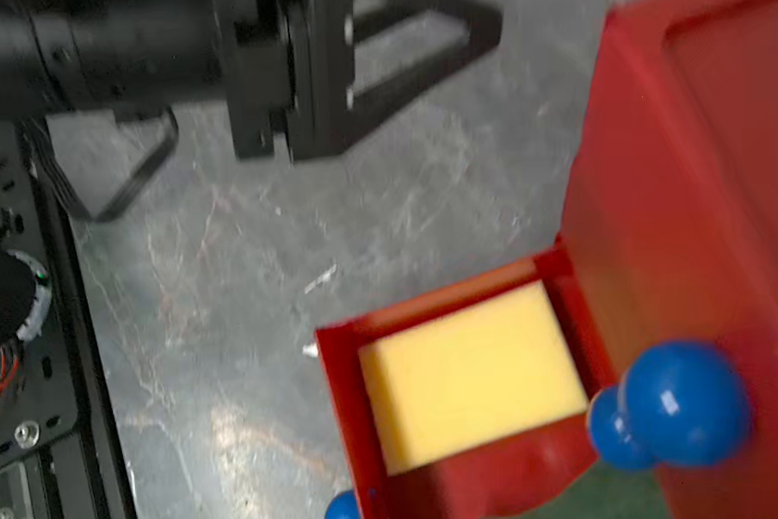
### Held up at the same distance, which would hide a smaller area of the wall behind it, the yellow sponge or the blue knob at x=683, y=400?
the blue knob

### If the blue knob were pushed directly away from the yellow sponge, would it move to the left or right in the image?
right

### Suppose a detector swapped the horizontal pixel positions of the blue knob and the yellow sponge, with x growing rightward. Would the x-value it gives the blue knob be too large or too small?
too small

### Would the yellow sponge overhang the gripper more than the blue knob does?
yes

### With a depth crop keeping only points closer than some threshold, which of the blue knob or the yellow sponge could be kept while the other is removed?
the blue knob

